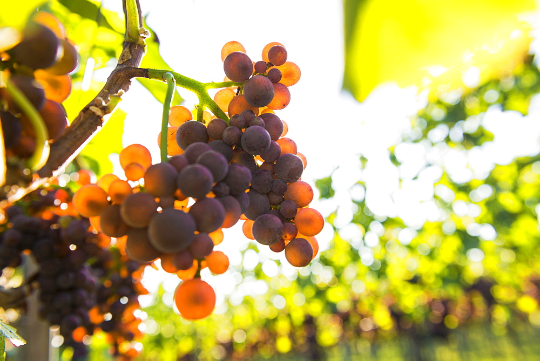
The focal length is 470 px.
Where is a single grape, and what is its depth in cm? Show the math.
Pixel: (171, 230)
Endpoints: (148, 237), (195, 224)
Span in pixels = sqrt((195 - 148)^2 + (237 - 224)^2) = 49 px
True span: about 1.5 cm
Distance = focal length * true span / span in pixels = 470 * 1.5 / 49 = 14.4 cm
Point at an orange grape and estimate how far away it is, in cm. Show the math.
Pixel: (195, 299)
Endpoints: (181, 282), (207, 315)
Span in pixels = sqrt((207 - 181)^2 + (315 - 282)^2) = 42 px
True span: about 1.4 cm
Distance = focal length * true span / span in pixels = 470 * 1.4 / 42 = 15.7 cm
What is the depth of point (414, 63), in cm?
8.0
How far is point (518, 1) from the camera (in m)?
0.074
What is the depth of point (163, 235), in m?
0.139
